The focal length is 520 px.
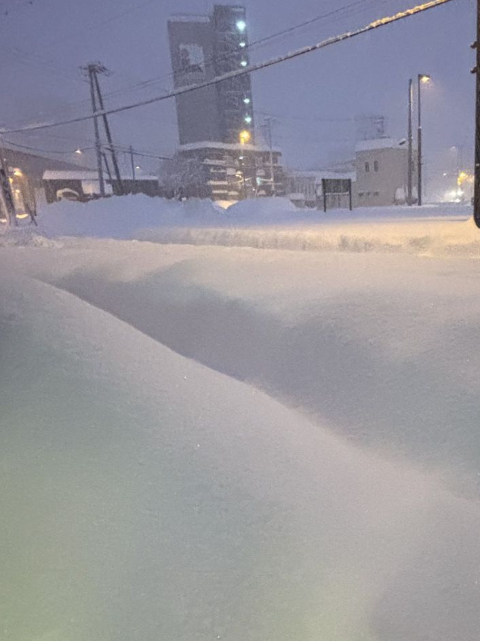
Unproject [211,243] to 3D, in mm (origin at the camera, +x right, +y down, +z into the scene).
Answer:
(-460, -1635, 11337)

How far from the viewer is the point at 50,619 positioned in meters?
2.13

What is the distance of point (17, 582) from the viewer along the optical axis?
228 centimetres

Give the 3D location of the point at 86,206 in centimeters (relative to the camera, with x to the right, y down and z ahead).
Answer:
(-583, -461, 2268)

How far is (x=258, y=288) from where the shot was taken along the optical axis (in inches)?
187

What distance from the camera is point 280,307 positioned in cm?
432

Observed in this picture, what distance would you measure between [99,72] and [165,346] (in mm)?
39838

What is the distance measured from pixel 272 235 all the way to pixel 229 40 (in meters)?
78.7

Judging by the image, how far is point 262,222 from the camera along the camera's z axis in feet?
48.3

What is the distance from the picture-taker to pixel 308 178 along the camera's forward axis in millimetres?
65984

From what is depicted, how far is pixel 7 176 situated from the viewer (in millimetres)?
32059

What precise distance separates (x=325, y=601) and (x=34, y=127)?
26.7 metres

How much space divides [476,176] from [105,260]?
19.2 ft

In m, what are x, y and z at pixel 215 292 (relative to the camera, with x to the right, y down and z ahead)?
(-0.16, -0.26, 4.95)

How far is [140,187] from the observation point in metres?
51.5

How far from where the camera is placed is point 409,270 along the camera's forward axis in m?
4.91

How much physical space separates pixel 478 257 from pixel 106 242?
22.8ft
